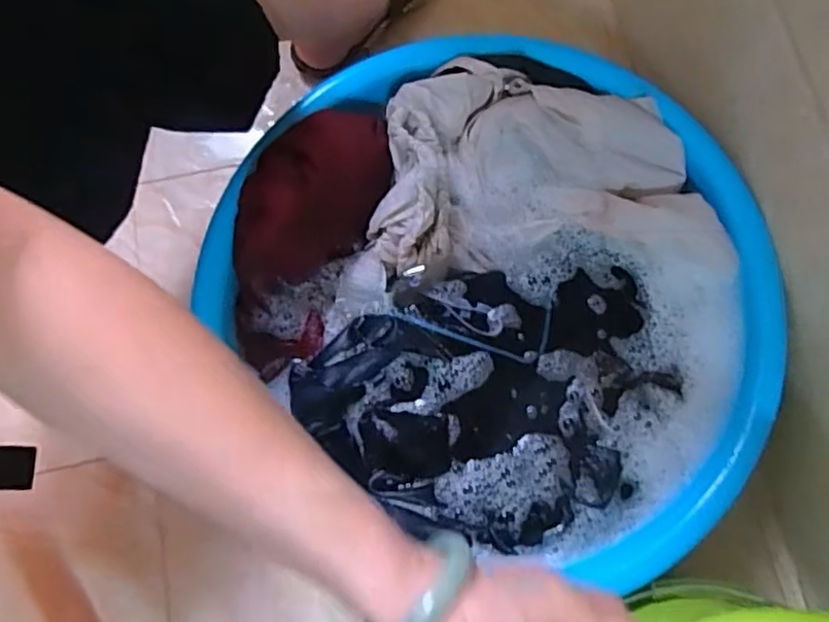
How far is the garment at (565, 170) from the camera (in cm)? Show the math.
Opposite edges: (369, 250), (720, 226)
Physical size ≈ 31.9 cm
Apparent size = √((720 − 369)² + (250 − 226)²) = 352 px
Focal length ≈ 650 px
Distance = focal length × physical size / apparent size = 650 × 31.9 / 352 = 58.9 cm
